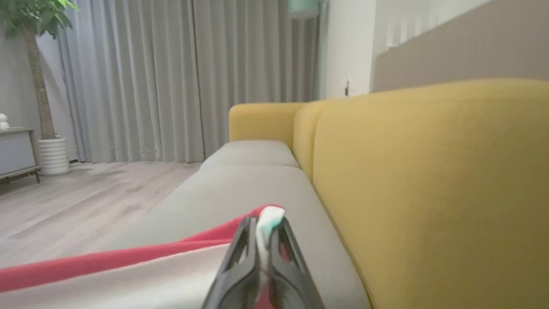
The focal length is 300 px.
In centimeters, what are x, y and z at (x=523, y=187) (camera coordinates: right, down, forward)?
(31.7, 4.2, 38.6)

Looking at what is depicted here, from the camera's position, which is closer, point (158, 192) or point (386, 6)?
point (386, 6)

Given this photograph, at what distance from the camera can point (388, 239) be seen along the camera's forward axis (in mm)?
494

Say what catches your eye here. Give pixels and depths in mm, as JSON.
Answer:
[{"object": "yellow back cushions", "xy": [448, 200], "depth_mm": 402}]

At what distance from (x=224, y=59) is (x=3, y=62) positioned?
6.806ft

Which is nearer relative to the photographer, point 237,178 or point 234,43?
point 237,178

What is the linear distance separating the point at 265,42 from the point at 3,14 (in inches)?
95.21

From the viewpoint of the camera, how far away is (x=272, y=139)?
8.803 feet

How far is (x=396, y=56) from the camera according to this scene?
4.530 feet

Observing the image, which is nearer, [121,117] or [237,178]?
[237,178]

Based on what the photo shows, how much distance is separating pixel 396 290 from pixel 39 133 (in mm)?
3608

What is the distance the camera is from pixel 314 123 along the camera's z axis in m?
1.536

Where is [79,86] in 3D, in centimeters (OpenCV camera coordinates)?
(-227.3, -79.7, 351.1)

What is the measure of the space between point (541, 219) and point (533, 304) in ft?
0.433

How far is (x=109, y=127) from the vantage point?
3581 millimetres

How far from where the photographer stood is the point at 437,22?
1527 mm

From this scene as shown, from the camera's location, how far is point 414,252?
43.3 cm

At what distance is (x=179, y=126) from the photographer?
140.42 inches
